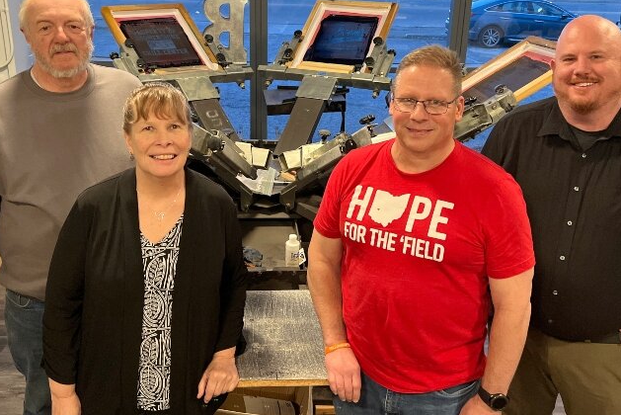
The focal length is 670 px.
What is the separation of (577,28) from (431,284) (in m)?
0.83

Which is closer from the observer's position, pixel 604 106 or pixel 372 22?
pixel 604 106

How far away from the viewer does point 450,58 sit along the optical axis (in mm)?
1486

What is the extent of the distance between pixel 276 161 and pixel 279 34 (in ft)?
6.93

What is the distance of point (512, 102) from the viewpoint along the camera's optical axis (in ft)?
7.81

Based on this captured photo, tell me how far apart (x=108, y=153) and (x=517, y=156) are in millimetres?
1148

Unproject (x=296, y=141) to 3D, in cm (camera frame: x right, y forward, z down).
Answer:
(-6, 298, -29)

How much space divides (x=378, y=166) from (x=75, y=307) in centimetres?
78

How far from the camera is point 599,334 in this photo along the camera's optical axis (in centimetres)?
185

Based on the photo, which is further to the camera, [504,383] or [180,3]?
[180,3]

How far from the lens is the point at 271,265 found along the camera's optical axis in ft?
8.12

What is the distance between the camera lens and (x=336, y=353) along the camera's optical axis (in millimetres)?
1689

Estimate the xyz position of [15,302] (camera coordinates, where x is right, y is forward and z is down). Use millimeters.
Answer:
(-863, 1959, 279)

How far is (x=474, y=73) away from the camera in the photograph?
9.05ft

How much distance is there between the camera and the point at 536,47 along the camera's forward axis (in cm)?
267

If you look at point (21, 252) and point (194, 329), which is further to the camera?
point (21, 252)

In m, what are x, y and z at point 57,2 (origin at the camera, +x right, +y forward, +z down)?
(-0.70, 1.86, -0.57)

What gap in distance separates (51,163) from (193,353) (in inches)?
26.9

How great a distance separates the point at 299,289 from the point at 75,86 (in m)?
1.04

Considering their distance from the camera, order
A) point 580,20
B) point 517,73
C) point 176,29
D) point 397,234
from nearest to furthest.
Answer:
point 397,234, point 580,20, point 517,73, point 176,29

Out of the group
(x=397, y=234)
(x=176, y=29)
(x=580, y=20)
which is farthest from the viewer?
(x=176, y=29)

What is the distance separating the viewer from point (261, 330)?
2.02m

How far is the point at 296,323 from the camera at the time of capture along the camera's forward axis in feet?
6.79
